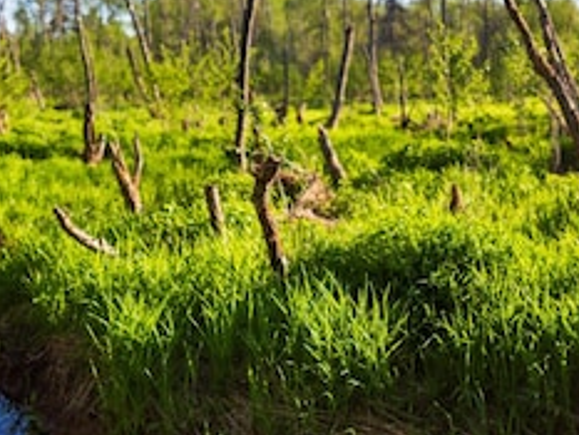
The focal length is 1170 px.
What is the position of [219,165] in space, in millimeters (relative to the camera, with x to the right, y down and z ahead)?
(-1176, -881, 19840)

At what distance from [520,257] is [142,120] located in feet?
76.3

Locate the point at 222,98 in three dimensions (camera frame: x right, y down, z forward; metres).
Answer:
(-1.56, -2.77, 27.25)

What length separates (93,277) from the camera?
9177 mm

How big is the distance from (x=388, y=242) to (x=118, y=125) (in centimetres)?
1893

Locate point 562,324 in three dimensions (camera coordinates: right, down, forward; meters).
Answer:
(1.67, 0.65, 7.14)

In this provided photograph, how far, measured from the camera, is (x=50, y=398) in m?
8.90

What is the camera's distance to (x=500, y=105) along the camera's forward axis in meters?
36.5

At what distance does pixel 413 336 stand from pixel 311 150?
45.1 ft

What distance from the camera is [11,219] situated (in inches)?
685

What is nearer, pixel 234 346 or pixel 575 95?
pixel 234 346

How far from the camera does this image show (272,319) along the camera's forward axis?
765 centimetres

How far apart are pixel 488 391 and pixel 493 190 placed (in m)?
6.92

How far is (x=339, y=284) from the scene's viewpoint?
7.96 metres

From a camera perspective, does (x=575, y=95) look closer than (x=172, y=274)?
No

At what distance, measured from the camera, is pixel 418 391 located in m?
7.02

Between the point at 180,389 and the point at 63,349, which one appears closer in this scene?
the point at 180,389

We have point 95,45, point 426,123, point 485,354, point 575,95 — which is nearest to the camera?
point 485,354

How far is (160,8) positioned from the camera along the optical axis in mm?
62379

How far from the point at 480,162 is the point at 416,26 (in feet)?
134

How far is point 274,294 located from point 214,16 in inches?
2037

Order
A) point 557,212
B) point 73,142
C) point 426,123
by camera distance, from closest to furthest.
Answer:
point 557,212
point 73,142
point 426,123

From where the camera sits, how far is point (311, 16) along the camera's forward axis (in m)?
65.0
